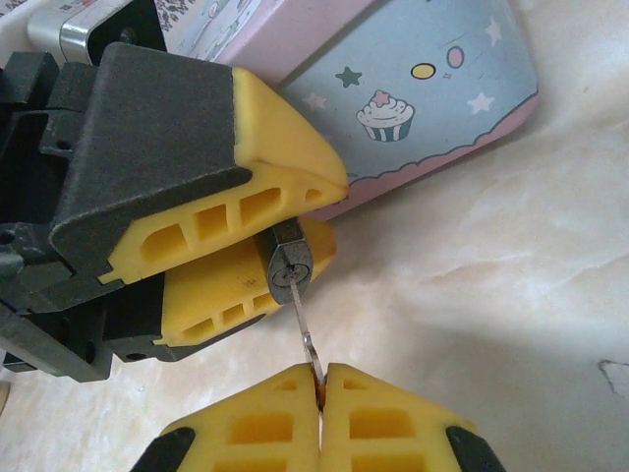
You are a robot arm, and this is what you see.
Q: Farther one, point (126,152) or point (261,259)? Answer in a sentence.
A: In this photo, of point (126,152) and point (261,259), the more distant one is point (261,259).
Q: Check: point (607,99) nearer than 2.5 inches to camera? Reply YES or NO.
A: NO
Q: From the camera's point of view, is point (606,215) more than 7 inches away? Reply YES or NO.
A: NO
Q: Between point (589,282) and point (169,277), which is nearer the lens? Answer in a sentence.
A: For point (169,277) versus point (589,282), closer to the camera is point (589,282).
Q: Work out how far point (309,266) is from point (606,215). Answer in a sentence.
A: The straight-line distance between point (309,266) and point (606,215) is 3 inches.
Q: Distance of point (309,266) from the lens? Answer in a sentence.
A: The distance from the camera to point (309,266) is 4 inches.
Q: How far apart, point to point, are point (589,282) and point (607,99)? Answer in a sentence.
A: A straight line from point (589,282) to point (607,99) would be 2 inches long.
